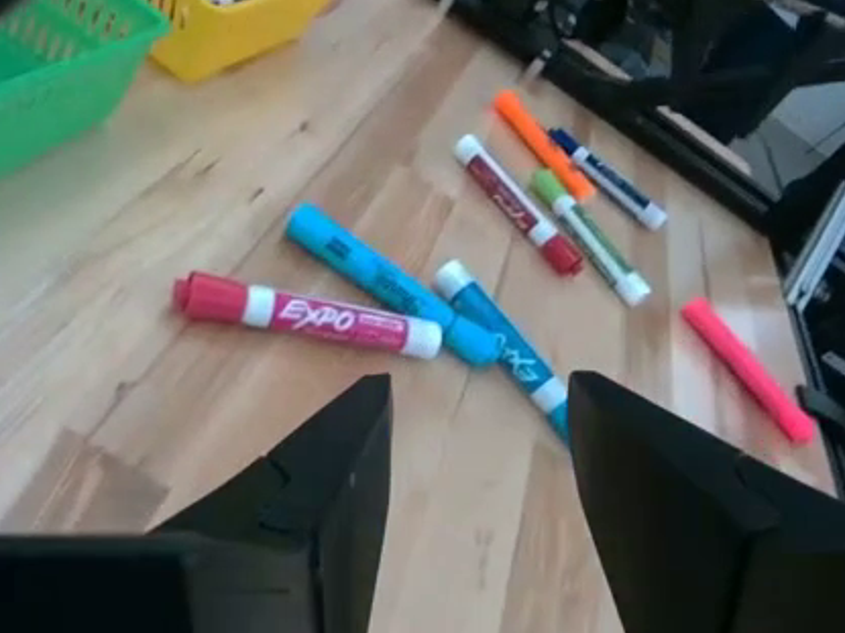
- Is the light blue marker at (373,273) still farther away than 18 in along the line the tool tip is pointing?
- No
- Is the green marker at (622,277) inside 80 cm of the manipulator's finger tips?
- Yes
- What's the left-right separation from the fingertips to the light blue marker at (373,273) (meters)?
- About 0.036 m to the left.
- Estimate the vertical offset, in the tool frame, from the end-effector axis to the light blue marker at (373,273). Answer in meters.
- Go 0.047 m down.
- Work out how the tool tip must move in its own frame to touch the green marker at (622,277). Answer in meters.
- Move the gripper 0.122 m to the right, 0.089 m down and 0.330 m forward.
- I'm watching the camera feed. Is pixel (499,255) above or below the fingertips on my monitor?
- In the 2D image, pixel (499,255) is above the fingertips.
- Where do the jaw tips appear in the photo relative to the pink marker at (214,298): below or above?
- In the photo, the jaw tips are below the pink marker at (214,298).
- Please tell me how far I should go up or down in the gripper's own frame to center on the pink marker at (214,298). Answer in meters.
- The gripper's vertical error to the pink marker at (214,298), expressed in its own frame, is 0.038 m down.
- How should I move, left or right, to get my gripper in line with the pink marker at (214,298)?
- I'm going with left.
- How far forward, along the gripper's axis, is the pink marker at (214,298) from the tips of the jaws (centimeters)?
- I'd say 15.1 cm.
